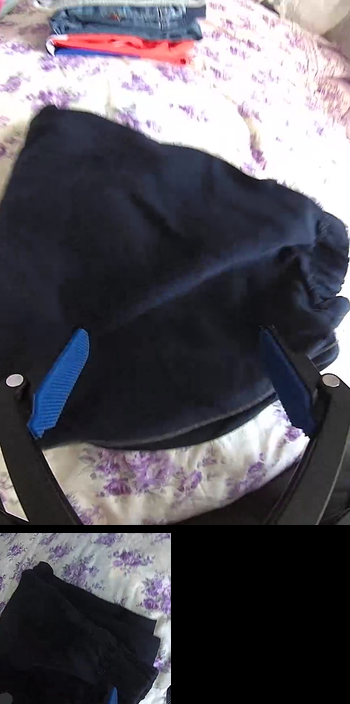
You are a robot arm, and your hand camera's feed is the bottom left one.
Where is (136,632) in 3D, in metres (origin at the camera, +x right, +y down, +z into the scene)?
(0.056, 0.015, 0.196)

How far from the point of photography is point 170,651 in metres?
0.181

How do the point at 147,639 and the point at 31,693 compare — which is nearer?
the point at 147,639

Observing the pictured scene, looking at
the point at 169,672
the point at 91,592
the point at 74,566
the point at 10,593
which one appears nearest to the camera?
the point at 169,672

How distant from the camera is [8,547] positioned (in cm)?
45.6

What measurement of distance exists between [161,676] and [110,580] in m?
0.147

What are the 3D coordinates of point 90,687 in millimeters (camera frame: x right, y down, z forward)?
(3, 75, 191)

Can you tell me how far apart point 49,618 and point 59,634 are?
0.033 meters

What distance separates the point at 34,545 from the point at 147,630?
0.341 metres

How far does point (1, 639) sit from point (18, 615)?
5.1cm

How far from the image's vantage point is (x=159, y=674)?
0.578 feet

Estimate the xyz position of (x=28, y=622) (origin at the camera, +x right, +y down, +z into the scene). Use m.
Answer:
(-0.088, 0.004, 0.272)

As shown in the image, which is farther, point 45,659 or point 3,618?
point 3,618

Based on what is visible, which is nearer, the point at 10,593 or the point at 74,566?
the point at 74,566

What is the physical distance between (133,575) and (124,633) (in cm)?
8.9

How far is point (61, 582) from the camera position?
28.2 centimetres

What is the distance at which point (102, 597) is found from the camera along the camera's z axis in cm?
24.7

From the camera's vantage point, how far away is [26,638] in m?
0.263

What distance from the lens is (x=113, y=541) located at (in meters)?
0.292

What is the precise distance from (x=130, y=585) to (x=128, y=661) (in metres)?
0.106

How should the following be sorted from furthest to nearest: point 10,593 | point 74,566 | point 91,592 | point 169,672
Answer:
1. point 10,593
2. point 74,566
3. point 91,592
4. point 169,672

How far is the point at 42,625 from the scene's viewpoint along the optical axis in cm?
25.7

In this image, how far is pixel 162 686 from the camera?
6.71 inches
